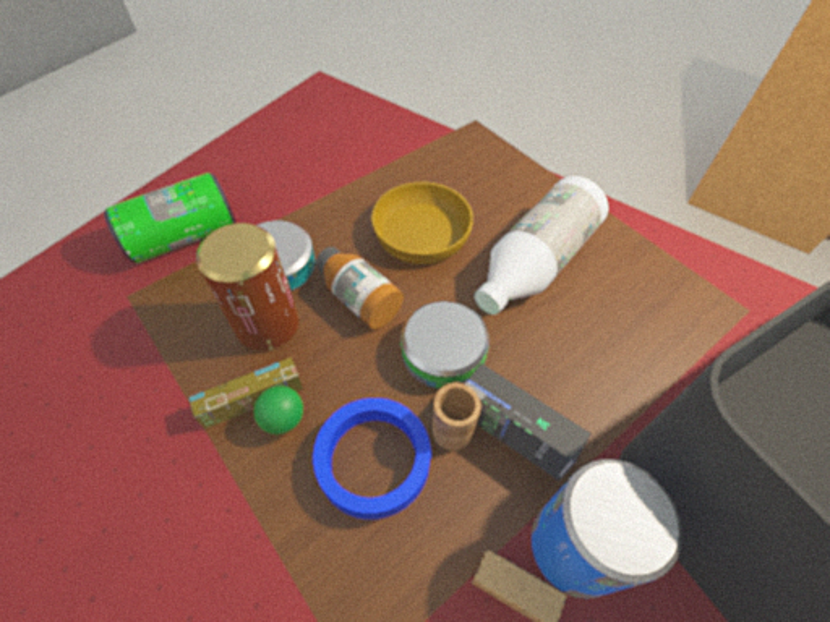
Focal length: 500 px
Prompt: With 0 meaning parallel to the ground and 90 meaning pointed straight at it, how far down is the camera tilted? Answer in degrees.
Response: 55

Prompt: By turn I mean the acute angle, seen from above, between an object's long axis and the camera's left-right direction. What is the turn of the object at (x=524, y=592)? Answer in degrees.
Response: 29

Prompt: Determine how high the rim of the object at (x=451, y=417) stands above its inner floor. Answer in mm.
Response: 53

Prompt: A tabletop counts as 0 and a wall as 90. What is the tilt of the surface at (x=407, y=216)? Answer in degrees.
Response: 1

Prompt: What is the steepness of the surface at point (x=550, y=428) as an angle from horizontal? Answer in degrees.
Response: 0

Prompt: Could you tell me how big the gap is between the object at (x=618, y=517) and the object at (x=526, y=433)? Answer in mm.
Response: 16

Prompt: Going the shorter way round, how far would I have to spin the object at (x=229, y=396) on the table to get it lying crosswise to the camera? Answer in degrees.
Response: 26

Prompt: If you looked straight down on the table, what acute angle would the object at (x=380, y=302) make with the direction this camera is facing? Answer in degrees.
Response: 45

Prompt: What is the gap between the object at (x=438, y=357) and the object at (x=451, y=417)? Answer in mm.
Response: 23

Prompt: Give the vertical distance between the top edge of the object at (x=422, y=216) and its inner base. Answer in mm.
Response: 27

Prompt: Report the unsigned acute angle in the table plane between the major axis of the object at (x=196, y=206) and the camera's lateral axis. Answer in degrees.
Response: 31

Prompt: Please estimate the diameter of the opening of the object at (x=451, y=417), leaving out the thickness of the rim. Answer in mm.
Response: 30

